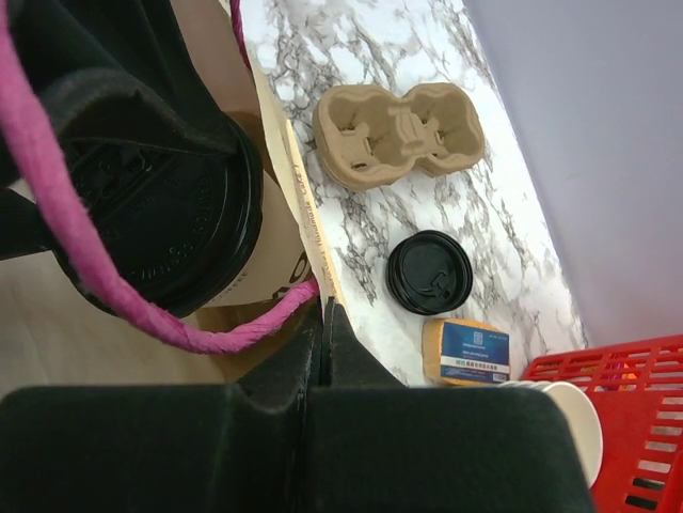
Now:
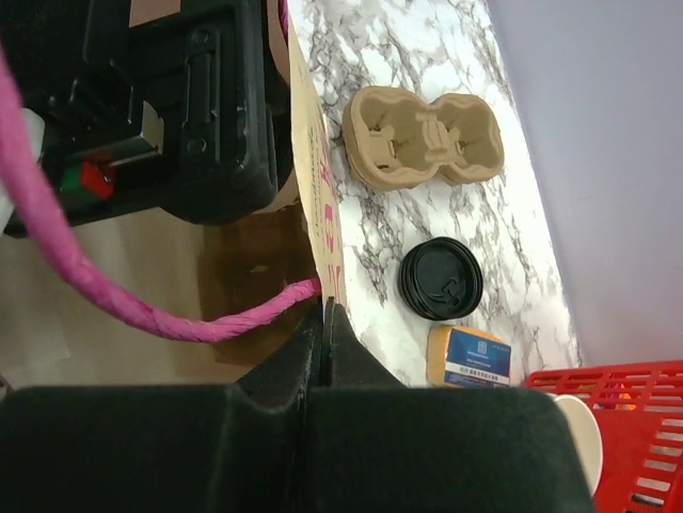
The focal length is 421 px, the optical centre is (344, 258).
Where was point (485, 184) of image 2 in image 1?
[470, 171]
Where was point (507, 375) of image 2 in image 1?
[507, 364]
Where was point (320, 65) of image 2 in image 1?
[288, 70]
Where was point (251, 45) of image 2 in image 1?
moved
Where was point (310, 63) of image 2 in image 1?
[277, 70]
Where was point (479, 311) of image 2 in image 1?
[474, 301]
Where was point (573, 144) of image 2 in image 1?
[558, 122]
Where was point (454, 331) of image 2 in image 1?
[447, 325]
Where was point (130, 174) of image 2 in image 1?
moved
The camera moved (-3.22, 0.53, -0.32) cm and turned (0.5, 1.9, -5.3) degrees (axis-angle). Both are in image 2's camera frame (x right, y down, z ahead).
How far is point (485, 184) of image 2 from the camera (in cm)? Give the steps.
In image 1: (470, 171)
Lens distortion: small
Corrected for the turn = (470, 171) rotated by (-0.5, -1.9, 5.3) degrees = (462, 187)
Disparity in x = 462 - 485 = -23 px
Pixels from centre = 462 - 344 = 118 px
Depth = (focal length * move right - pixels from centre * move ahead) / disparity = (421 * (-3.22) - 118 * (-0.32)) / (-23) = (-1355.62 - (-37.76)) / (-23) = -1317.86 / (-23) = 57.3 cm
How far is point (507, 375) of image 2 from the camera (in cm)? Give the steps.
In image 1: (507, 364)
Lens distortion: small
Corrected for the turn = (507, 364) rotated by (-0.5, -1.9, 5.3) degrees = (481, 380)
Disparity in x = 481 - 507 = -26 px
Pixels from centre = 481 - 344 = 137 px
Depth = (focal length * move right - pixels from centre * move ahead) / disparity = (421 * (-3.22) - 137 * (-0.32)) / (-26) = (-1355.62 - (-43.84)) / (-26) = -1311.78 / (-26) = 50.5 cm
